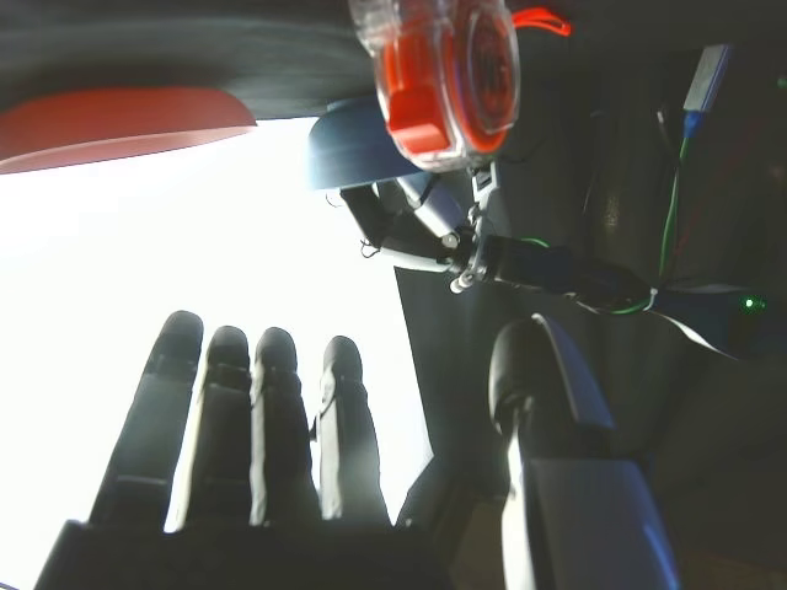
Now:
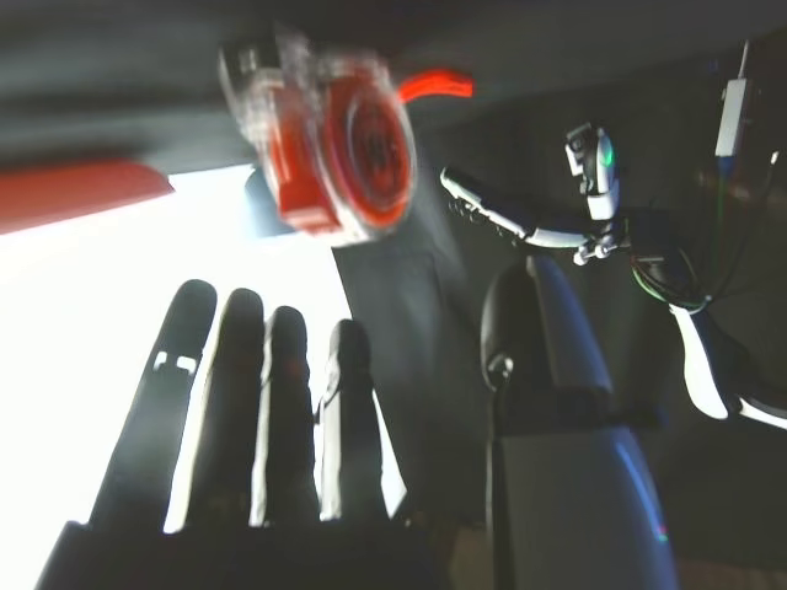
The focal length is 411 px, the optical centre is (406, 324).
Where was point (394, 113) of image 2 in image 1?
[506, 33]
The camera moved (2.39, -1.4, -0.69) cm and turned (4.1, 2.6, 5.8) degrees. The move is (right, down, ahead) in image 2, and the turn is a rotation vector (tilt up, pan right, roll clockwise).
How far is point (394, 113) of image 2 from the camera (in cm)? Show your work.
Match in image 1: (506, 33)
Lens distortion: small
With the camera's turn undone = (506, 33) rotated by (-4.1, -2.6, -5.8) degrees = (456, 70)
Disparity in x = 456 − 394 = 62 px
Pixels from centre = 456 − 406 = 50 px
Depth = (focal length × move right − pixels from centre × move ahead) / disparity = (411 × 2.39 − 50 × (-0.69)) / 62 = (982.29 − (-34.5)) / 62 = 1016.79 / 62 = 16.4 cm
